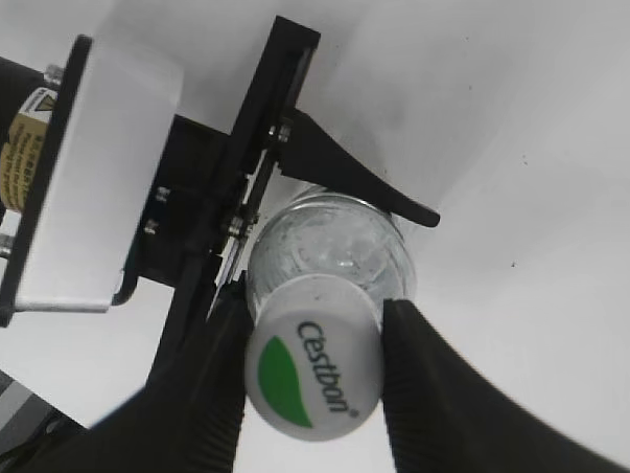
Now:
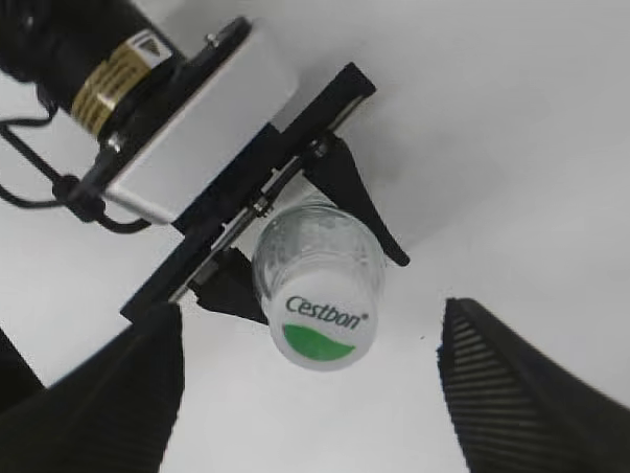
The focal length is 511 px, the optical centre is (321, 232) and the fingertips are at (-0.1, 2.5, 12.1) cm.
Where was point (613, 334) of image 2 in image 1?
out of view
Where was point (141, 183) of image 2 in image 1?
[46, 282]
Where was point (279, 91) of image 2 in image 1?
[159, 102]
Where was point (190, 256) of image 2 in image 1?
[189, 305]
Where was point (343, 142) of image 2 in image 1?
[303, 114]
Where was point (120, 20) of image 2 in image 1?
[11, 89]
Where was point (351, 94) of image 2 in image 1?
[296, 52]
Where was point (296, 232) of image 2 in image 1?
[276, 250]
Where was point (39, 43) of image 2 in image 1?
out of view
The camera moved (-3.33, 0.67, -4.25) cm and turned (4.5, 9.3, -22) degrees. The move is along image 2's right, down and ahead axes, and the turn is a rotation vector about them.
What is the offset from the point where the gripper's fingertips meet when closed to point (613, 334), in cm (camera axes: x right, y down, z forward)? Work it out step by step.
Same point in image 1: out of view, so can't triangulate
Estimated depth: about 30.9 cm
Right of the camera: about 17.5 cm
Down from the camera: about 6.1 cm
From the fingertips = (right, down, depth) - fingertips = (17.5, 6.1, 30.9) - (-0.1, 2.5, 12.1) = (17.6, 3.6, 18.8) cm
Between the fingers? no
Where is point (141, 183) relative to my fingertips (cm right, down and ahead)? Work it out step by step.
Same point in image 1: (46, 282)
Lens distortion: small
With the camera's turn undone = (46, 282) rotated by (-4.5, -9.3, 22) degrees = (-78, 193)
Shift in x = -78 - 141 = -219 px
Pixels from centre = -78 - 321 = -399 px
Depth = (focal length * move right - pixels from centre * move ahead) / shift = (511 * (-3.33) - (-399) * (-4.25)) / (-219) = (-1701.63 - 1695.75) / (-219) = -3397.38 / (-219) = 15.5 cm
Right of the camera = (x - centre x) * depth / focal length = (141 - 321) * 15.5 / 511 = -5.5 cm
Down from the camera = (y - centre y) * depth / focal length = (183 - 232) * 15.5 / 511 = -1.5 cm
From the fingertips = (right, down, depth) - fingertips = (-5.5, -1.5, 15.5) - (-0.1, 2.5, 12.1) = (-5.4, -4.0, 3.4) cm
Between the fingers? no
